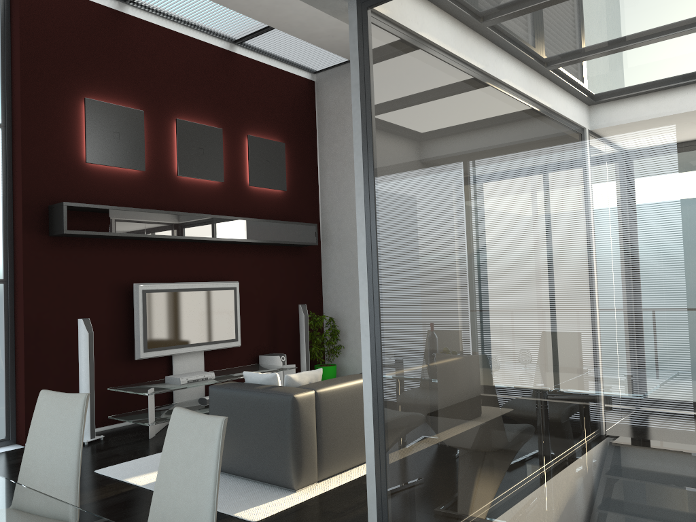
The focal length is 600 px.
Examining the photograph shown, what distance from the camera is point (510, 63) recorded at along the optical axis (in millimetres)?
2320

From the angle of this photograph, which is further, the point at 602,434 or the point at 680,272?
the point at 602,434

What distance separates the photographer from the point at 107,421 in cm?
624

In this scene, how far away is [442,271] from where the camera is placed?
2496mm

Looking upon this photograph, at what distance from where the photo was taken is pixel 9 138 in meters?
5.85

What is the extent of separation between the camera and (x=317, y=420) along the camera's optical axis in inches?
166

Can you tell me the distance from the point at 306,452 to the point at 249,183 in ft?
15.0

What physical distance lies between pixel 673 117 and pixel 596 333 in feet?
2.49

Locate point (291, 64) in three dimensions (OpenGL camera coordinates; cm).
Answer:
(-82, 284, -869)

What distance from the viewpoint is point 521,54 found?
2.29 meters

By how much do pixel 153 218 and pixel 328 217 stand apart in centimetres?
303

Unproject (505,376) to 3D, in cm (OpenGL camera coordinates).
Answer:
(61, -44, -232)

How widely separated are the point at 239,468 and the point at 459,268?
2.70 m

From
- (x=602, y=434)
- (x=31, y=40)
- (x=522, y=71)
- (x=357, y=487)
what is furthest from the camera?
(x=31, y=40)

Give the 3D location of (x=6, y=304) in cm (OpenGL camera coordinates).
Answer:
(-326, -42, -575)

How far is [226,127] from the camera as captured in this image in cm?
772

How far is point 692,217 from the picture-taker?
1.92 meters

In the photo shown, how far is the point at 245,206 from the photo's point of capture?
7887 millimetres

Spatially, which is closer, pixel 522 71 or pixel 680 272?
pixel 680 272

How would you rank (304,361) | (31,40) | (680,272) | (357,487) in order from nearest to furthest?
(680,272), (357,487), (31,40), (304,361)

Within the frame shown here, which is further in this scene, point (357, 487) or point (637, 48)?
point (357, 487)

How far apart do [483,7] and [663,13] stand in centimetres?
67

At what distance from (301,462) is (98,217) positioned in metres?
3.68
